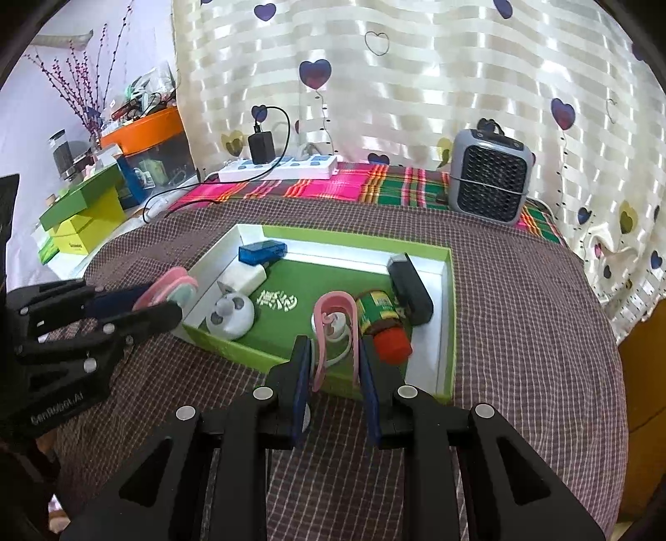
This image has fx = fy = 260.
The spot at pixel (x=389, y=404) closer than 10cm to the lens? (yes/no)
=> yes
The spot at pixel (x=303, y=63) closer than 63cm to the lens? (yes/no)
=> yes
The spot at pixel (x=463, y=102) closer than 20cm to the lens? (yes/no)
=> no
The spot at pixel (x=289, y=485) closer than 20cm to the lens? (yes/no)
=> yes
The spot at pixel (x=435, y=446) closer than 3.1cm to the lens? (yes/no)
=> no
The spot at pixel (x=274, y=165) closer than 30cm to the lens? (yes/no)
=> no
